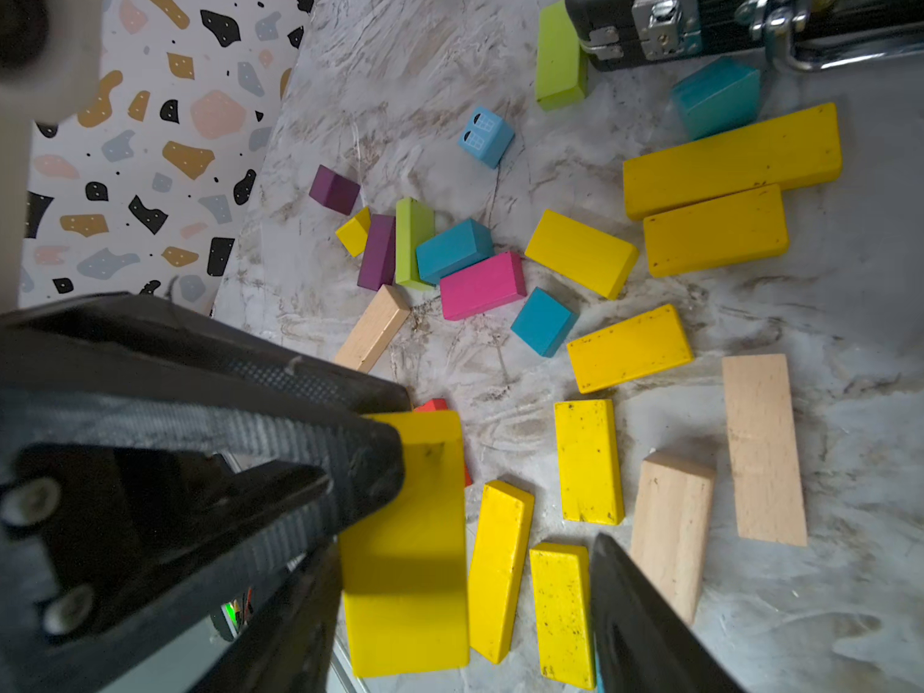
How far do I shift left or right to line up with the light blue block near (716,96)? 112 millimetres to the right
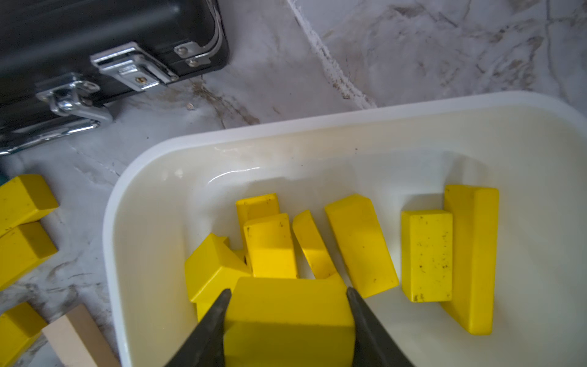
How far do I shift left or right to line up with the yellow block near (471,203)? 116 millimetres to the right
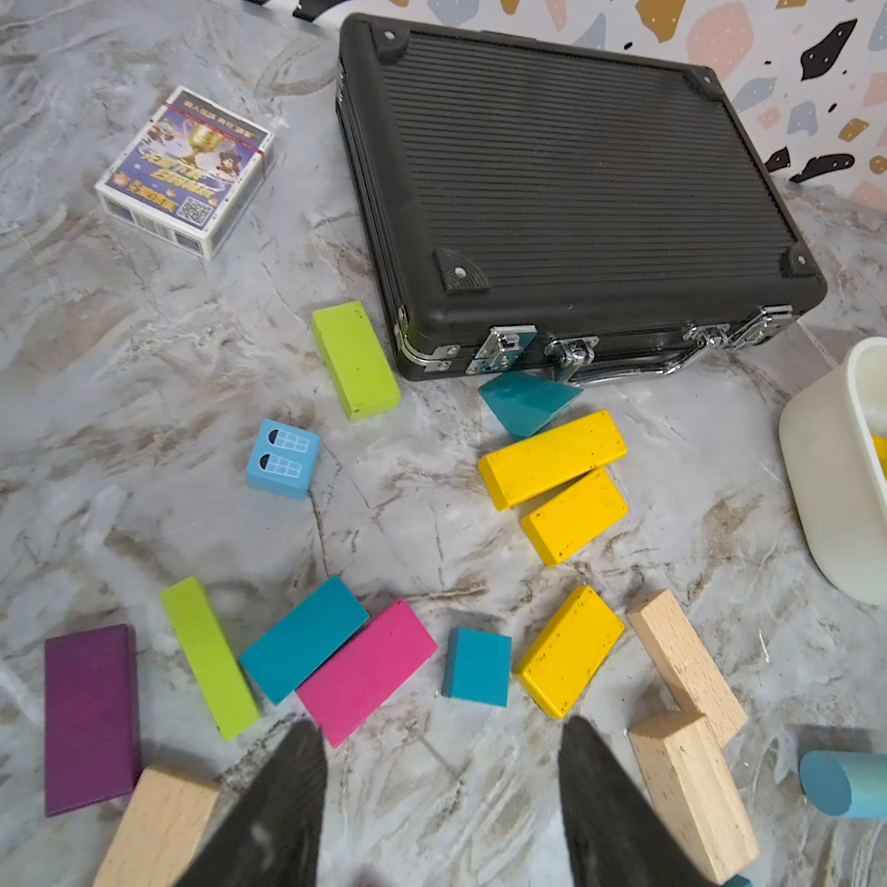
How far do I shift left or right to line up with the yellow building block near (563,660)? 60 millimetres to the right
